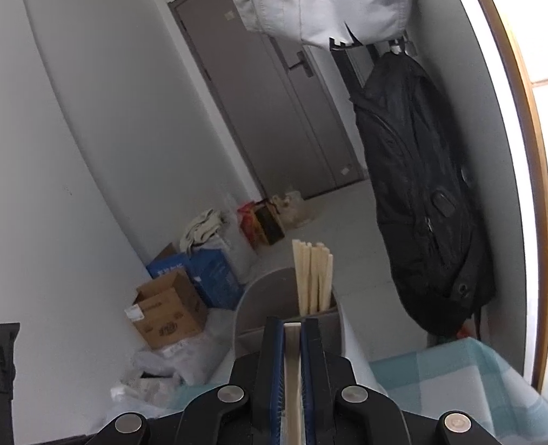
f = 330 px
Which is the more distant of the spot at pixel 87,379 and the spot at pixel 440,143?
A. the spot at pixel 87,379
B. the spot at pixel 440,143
A
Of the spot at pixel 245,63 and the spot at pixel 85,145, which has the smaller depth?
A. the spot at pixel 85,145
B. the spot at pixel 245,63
A
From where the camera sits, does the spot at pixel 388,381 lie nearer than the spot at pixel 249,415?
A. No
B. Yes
A
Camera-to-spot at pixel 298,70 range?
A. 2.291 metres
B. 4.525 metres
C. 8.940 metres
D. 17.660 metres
A
